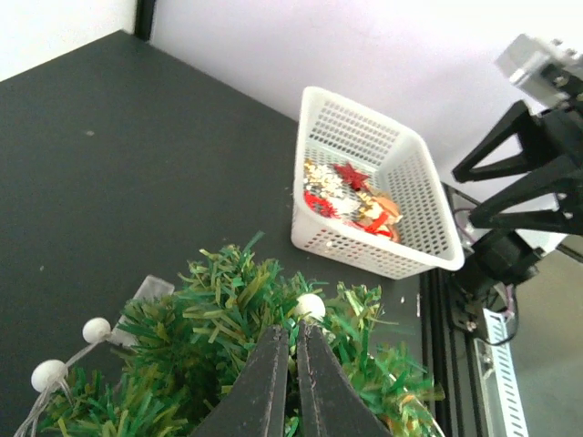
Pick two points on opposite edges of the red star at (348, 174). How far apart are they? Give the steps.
Actual size: about 7.2 cm
Opposite edges: (335, 165), (365, 186)
Apparent size = sqrt((365 - 335)^2 + (186 - 165)^2) = 37 px
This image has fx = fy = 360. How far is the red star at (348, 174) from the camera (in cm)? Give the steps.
Distance = focal length * actual size / apparent size = 360 * 7.2 / 37 = 70.1 cm
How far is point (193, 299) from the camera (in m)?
0.156
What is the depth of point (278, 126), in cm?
71.8
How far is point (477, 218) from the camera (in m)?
0.277
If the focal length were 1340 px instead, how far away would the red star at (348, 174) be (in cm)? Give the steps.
Distance = focal length * actual size / apparent size = 1340 * 7.2 / 37 = 260.8 cm
